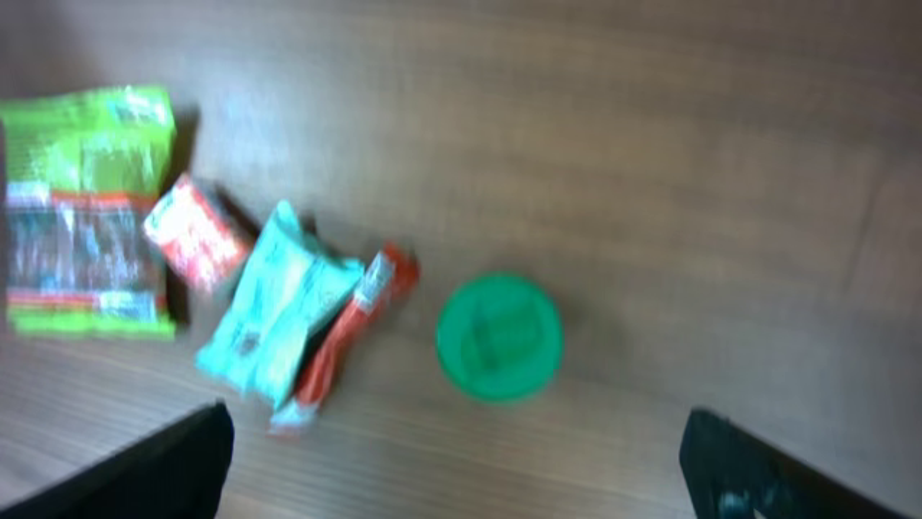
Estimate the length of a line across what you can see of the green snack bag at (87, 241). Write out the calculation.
Actual size ≈ 17.8 cm
Edge pixels: (87, 92), (87, 333)
Size in the image = 333 - 92 = 241 px
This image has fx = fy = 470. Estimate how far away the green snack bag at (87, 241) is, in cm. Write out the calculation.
Depth = focal length * actual size / size in the image = 470 * 17.8 / 241 = 34.7 cm
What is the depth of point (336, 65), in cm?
33.6
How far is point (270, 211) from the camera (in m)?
0.342
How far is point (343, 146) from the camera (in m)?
0.335
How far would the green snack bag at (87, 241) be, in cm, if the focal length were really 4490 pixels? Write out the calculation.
Depth = focal length * actual size / size in the image = 4490 * 17.8 / 241 = 331.6 cm
